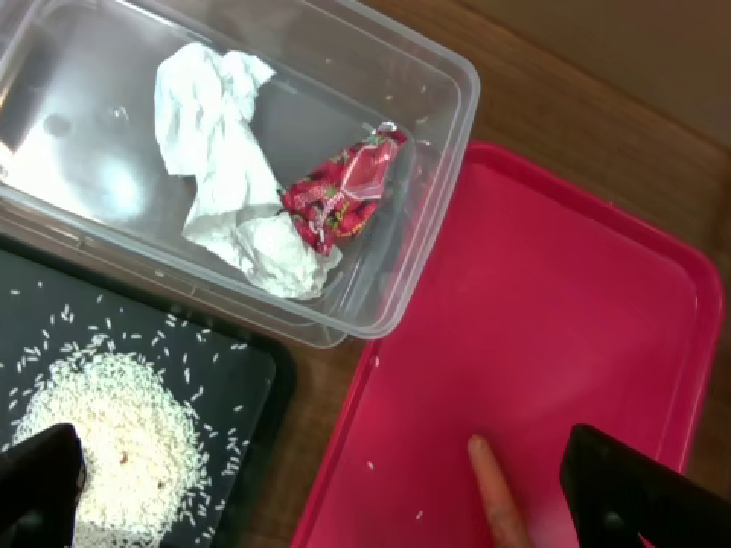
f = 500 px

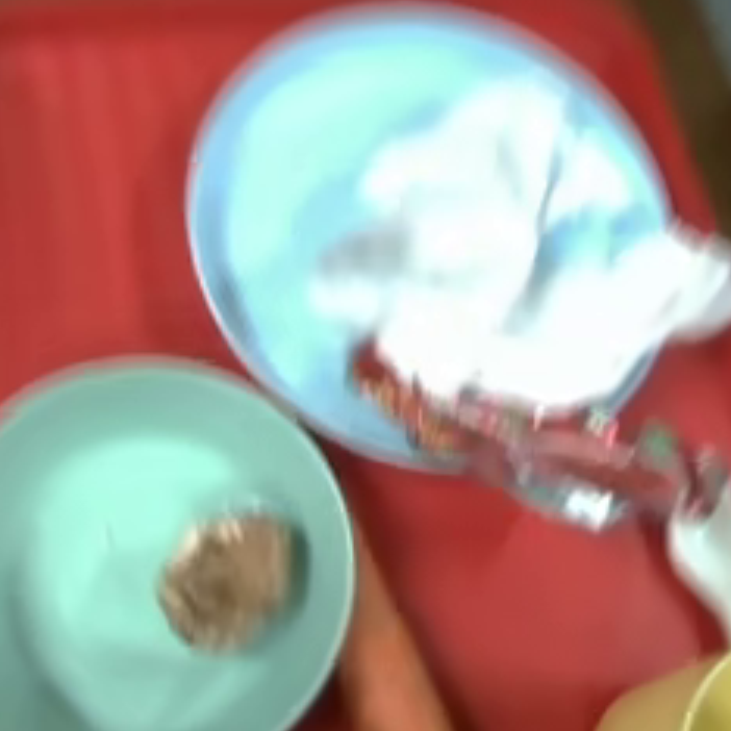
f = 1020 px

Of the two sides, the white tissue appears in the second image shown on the right.
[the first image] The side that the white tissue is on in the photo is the left.
